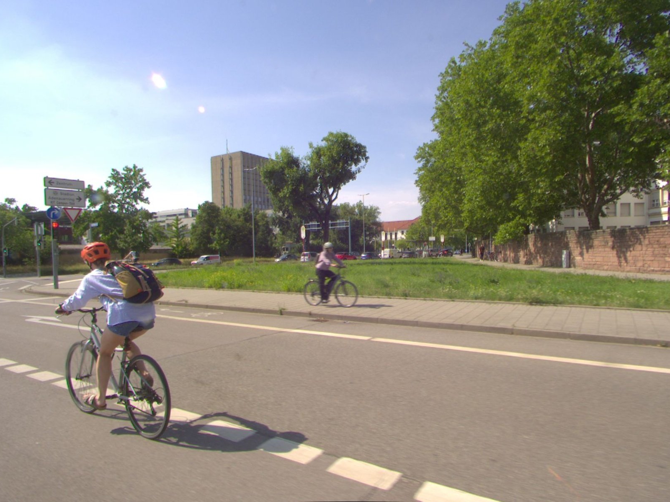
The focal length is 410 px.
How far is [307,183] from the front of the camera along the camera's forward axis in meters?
33.3

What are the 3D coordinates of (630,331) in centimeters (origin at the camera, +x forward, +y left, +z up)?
(734, -546, -143)

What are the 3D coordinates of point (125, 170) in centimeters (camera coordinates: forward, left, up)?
(6612, 3282, 1207)

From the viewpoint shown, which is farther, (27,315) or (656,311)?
(27,315)

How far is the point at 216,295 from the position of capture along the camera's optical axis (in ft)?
49.2

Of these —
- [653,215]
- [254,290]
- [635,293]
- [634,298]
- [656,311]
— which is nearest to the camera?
[656,311]

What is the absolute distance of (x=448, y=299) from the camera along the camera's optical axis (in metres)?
11.6

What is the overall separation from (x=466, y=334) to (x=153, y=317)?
245 inches

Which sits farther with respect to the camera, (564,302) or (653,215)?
(653,215)

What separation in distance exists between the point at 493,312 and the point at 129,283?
27.4 feet

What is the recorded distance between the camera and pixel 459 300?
1151 cm

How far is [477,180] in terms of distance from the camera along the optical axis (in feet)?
89.9

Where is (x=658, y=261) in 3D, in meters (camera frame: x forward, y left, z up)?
(18.90, -15.33, -0.49)

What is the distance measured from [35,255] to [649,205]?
94126 millimetres

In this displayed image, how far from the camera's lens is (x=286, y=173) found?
110 ft

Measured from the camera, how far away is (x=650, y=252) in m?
19.4

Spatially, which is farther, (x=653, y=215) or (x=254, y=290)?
(x=653, y=215)

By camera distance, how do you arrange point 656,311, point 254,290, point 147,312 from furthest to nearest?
point 254,290 → point 656,311 → point 147,312

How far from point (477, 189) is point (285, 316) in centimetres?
2386

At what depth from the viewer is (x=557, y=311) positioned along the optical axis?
9.42 metres

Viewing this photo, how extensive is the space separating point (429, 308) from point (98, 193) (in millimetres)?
62790

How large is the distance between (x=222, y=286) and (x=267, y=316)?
6.77 meters

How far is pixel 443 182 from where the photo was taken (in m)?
40.5
